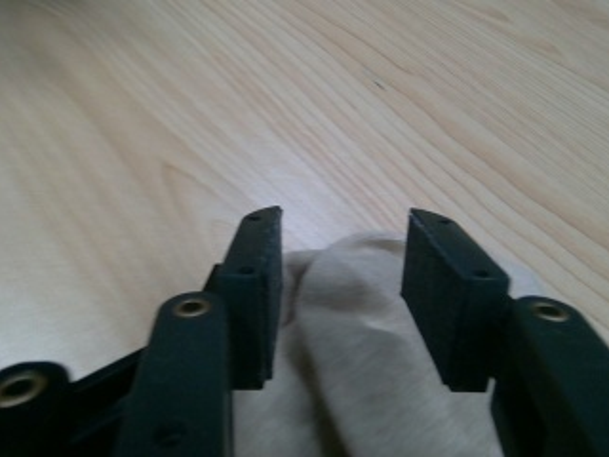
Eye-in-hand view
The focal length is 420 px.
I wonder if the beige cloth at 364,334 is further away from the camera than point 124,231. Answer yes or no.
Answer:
no
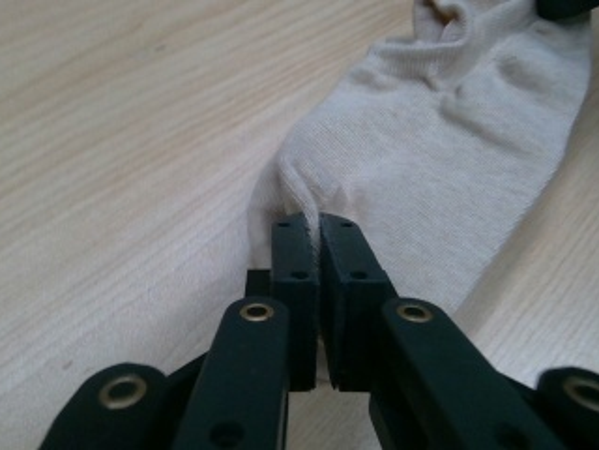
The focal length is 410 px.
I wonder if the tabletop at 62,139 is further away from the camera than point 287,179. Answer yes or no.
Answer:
yes
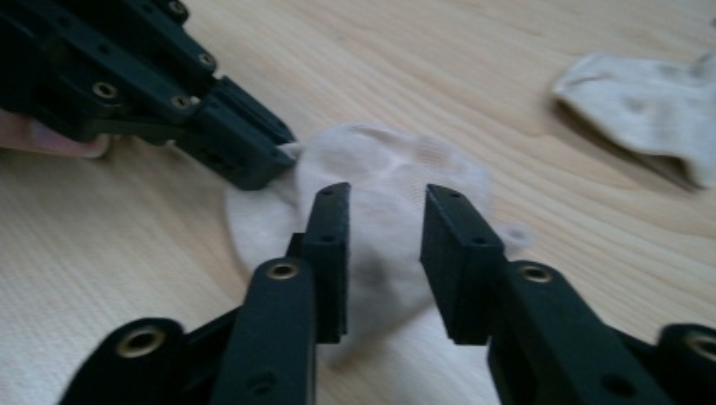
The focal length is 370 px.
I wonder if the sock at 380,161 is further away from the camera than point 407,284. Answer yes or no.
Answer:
yes
